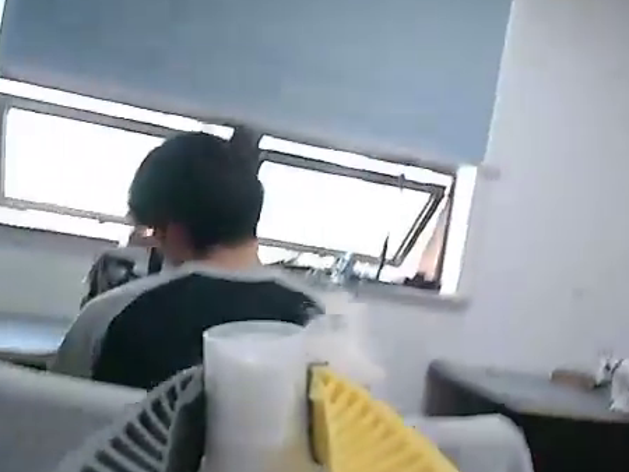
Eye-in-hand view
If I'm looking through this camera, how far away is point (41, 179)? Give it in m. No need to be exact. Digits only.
2.3
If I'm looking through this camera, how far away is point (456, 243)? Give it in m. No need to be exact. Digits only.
2.6
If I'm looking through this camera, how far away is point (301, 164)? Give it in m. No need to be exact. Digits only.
2.4
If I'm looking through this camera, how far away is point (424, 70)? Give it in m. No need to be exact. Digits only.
2.4
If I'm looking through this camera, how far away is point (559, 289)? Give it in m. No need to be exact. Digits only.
2.7
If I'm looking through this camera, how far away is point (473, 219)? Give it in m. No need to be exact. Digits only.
2.6
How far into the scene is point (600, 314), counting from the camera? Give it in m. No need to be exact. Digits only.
2.7
